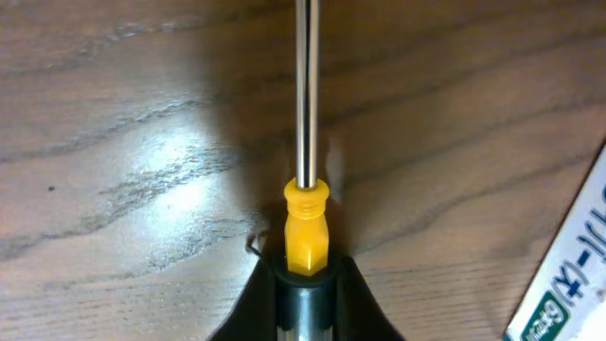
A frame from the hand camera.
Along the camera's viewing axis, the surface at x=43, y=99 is 6.7 cm out.
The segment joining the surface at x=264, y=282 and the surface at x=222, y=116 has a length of 4.1 cm.
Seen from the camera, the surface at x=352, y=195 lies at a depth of 8.4 cm.
